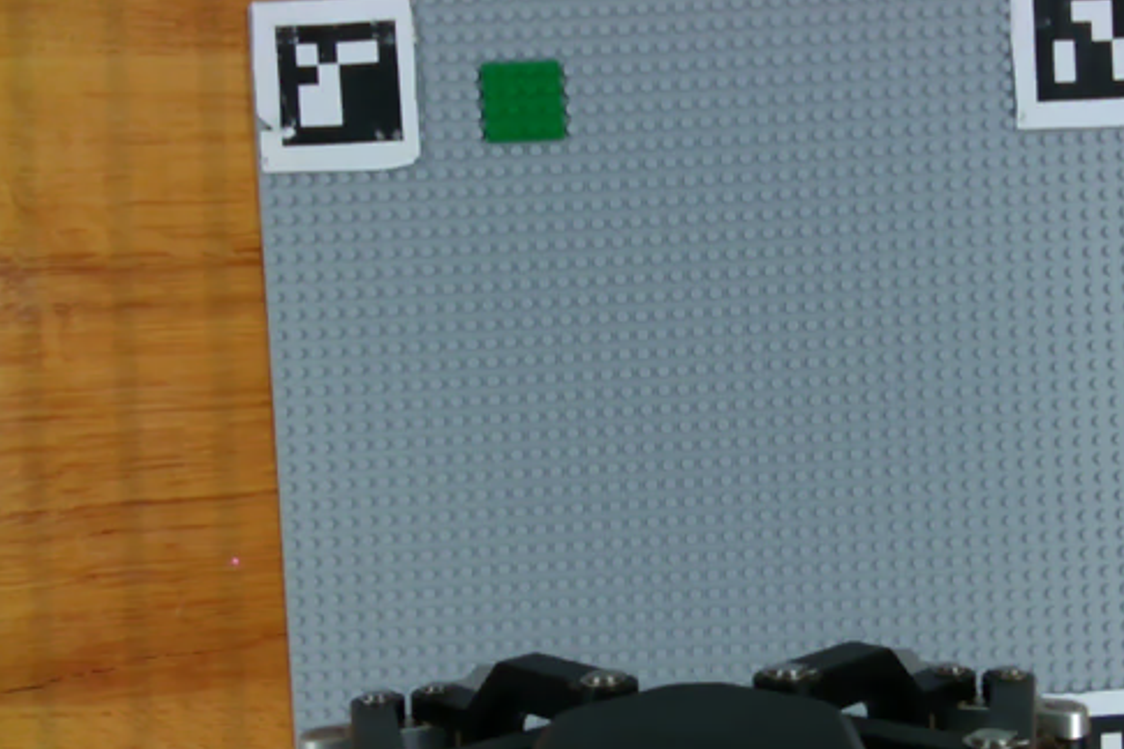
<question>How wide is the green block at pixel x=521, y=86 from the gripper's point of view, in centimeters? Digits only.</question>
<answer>3.4</answer>
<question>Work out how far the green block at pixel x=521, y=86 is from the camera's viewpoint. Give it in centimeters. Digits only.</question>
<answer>43.7</answer>
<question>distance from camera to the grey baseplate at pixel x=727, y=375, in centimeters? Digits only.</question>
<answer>44.2</answer>
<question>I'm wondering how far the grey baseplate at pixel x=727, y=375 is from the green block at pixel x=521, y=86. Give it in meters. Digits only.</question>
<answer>0.148</answer>
